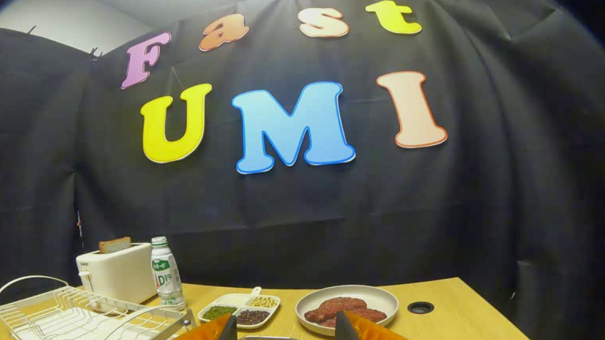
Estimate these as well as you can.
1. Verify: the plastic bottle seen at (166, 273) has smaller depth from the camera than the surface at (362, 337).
no
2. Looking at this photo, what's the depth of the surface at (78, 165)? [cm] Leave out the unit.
82.1
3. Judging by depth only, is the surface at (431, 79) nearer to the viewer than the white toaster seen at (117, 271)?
no
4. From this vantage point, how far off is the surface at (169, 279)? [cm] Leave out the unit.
45.4
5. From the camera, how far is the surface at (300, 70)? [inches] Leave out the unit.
30.7
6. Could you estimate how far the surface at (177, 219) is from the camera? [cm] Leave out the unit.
73.3
